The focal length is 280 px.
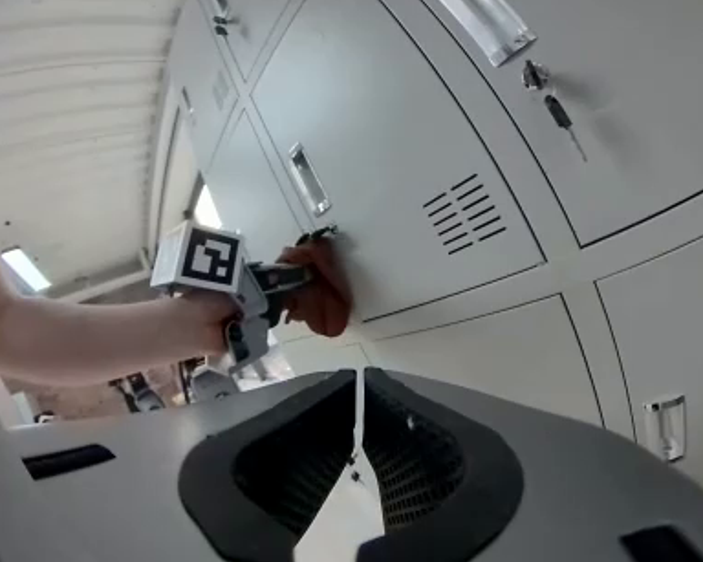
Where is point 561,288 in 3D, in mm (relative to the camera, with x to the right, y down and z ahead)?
(183, 12, 211)

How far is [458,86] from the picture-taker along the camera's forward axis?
198mm

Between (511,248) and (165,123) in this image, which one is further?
(165,123)

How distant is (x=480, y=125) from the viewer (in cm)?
20.2

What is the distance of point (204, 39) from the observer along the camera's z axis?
428 mm

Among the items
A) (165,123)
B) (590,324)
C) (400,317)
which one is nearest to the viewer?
(590,324)

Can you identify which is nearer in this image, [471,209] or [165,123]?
[471,209]

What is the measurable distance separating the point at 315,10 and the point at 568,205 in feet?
1.196

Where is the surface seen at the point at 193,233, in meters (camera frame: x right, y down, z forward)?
(-0.158, -0.044, 0.250)

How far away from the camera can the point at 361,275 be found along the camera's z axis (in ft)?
1.197

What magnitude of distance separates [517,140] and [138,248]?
3954 millimetres

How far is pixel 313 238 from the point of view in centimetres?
37.3

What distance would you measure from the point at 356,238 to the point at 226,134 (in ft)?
1.208

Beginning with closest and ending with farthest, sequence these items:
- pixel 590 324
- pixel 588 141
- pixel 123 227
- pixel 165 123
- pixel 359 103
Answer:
pixel 588 141 < pixel 590 324 < pixel 359 103 < pixel 165 123 < pixel 123 227

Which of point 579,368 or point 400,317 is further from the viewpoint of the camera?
point 400,317

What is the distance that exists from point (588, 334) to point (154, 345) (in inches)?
16.14

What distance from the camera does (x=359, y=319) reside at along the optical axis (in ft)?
1.311

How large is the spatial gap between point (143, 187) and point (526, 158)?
303.3cm

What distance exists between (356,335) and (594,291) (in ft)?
1.008

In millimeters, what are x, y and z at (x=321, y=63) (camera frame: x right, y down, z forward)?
(-38, -268, 276)

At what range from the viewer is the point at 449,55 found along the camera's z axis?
19.0 centimetres

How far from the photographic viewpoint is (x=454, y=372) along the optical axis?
322 millimetres

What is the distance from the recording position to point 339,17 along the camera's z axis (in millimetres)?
234
